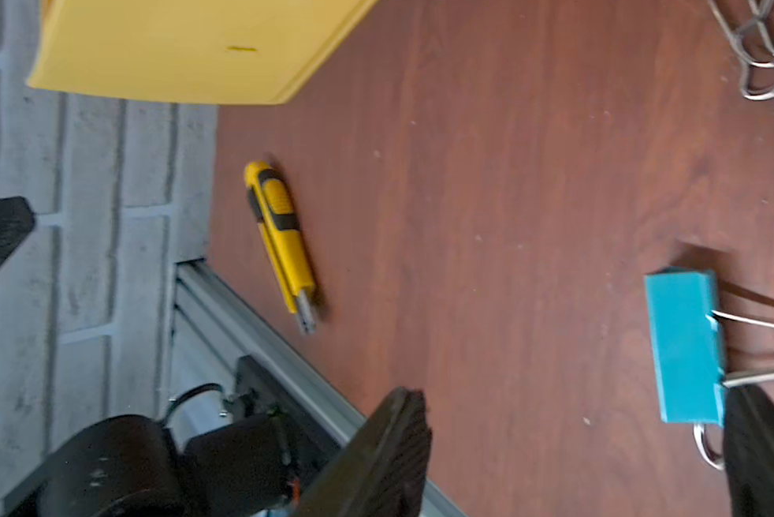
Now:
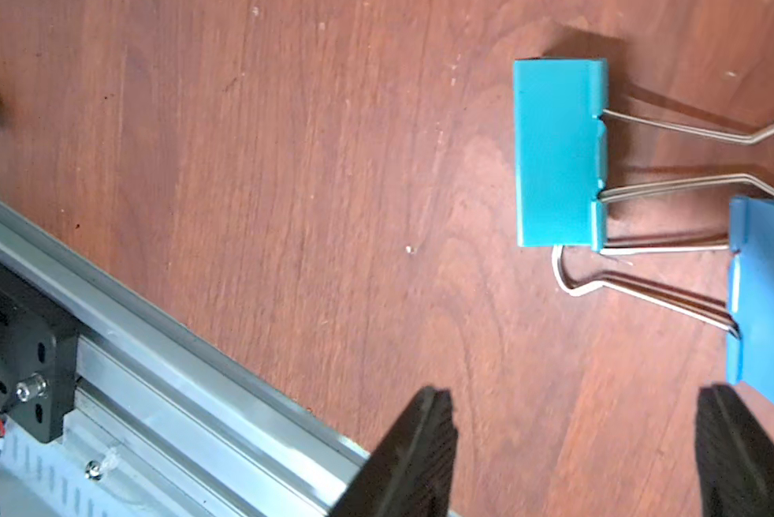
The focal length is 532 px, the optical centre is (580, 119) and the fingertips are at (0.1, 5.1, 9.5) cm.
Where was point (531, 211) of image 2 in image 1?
[670, 391]
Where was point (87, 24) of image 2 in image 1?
[379, 250]
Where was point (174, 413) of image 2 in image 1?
out of view
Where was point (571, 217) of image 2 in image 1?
[702, 397]
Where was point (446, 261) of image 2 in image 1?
[615, 433]
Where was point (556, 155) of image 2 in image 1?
[684, 346]
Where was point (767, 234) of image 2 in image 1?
out of view
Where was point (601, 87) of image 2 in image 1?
[711, 293]
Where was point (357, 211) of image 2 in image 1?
[548, 388]
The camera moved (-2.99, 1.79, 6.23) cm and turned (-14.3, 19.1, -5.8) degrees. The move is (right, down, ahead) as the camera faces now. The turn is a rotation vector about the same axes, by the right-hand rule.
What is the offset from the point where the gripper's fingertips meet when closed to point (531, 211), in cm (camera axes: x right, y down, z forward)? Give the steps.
Match in image 1: (670, 391)
Lens distortion: small
Without the rotation = (670, 391) rotated by (14.3, -19.1, 5.8) degrees = (471, 238)
Parallax in x = 471 − 531 = -60 px
Pixels from centre = 471 − 580 = -109 px
Depth = (focal length × move right − pixels from centre × move ahead) / parallax = (532 × (-2.99) − (-109) × 6.23) / (-60) = (-1590.68 − (-679.07)) / (-60) = -911.61 / (-60) = 15.2 cm
Right of the camera = (x − centre x) × depth / focal length = (531 − 580) × 15.2 / 532 = -1.4 cm
Down from the camera = (y − centre y) × depth / focal length = (211 − 119) × 15.2 / 532 = 2.6 cm
From the fingertips = (right, down, depth) − fingertips = (-1.4, 2.6, 15.2) − (0.1, 5.1, 9.5) = (-1.5, -2.5, 5.7) cm
Between the fingers? no
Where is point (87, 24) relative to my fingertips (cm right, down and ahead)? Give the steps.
Match in image 1: (379, 250)
Lens distortion: small, but non-square pixels can throw off triangulation
Depth by eye ≈ 22.8 cm
Right of the camera ≈ -21.1 cm
Down from the camera ≈ -3.8 cm
From the fingertips = (right, down, depth) − fingertips = (-21.1, -3.8, 22.8) − (0.1, 5.1, 9.5) = (-21.2, -8.9, 13.3) cm
Between the fingers? no
